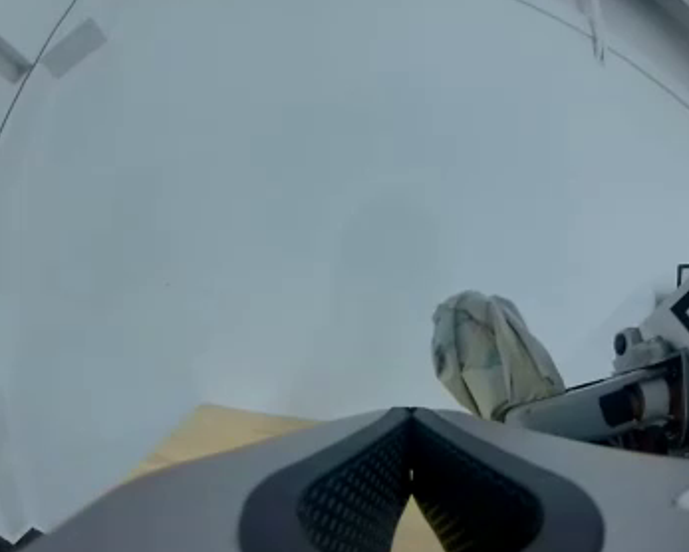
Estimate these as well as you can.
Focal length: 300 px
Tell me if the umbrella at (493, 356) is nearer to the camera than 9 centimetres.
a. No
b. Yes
a
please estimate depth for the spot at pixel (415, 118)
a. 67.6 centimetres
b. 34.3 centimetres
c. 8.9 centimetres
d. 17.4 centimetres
a
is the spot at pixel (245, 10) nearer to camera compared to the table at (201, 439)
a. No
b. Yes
a
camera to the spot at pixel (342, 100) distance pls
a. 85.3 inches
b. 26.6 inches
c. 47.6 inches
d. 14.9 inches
b
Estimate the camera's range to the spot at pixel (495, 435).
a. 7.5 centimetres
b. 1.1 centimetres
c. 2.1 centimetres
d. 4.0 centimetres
a
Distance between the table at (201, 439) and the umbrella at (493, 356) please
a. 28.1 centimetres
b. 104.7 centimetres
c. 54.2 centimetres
c
